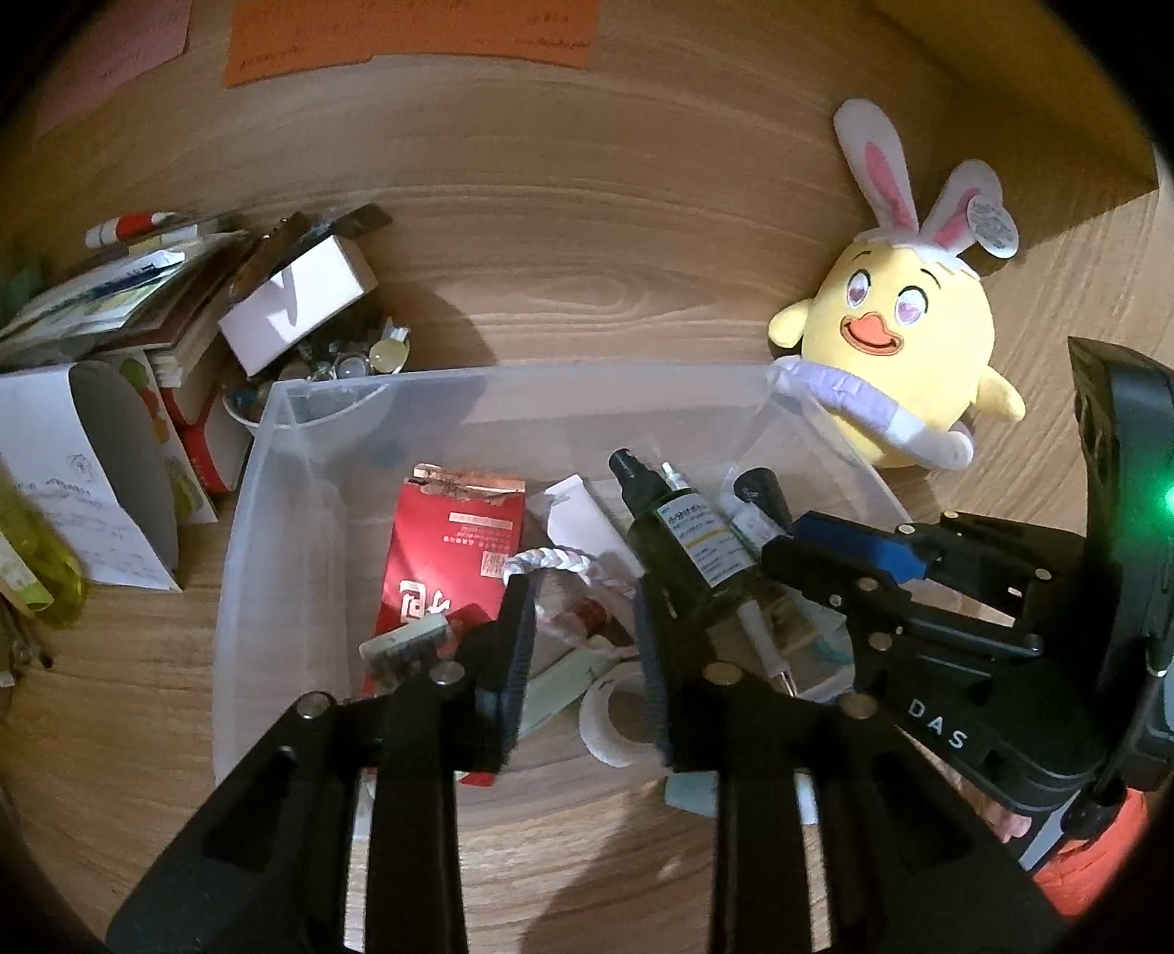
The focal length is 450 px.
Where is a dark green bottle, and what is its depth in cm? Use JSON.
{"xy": [679, 534], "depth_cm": 18.1}
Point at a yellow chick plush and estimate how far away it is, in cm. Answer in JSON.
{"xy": [899, 329], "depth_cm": 23.0}
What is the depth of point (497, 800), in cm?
13.2
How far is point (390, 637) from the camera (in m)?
0.14
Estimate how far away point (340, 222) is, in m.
0.17
